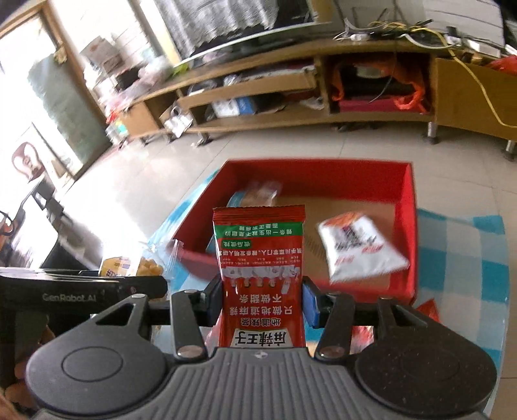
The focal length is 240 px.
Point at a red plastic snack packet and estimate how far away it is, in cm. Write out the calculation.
Pixel: (259, 241)
Endpoints: (222, 278), (301, 276)
Size in pixels = √((301 − 222)² + (278 − 276)²) = 79 px
Physical size ≈ 4.4 cm
Depth = focal length × physical size ÷ size in pixels = 240 × 4.4 ÷ 79 = 13.4 cm
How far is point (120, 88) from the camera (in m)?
1.371
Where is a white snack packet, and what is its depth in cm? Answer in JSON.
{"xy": [358, 251], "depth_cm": 21.7}
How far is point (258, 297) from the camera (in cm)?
12.8
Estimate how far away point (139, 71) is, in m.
1.199
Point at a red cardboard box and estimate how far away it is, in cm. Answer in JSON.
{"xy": [331, 187], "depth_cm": 34.1}
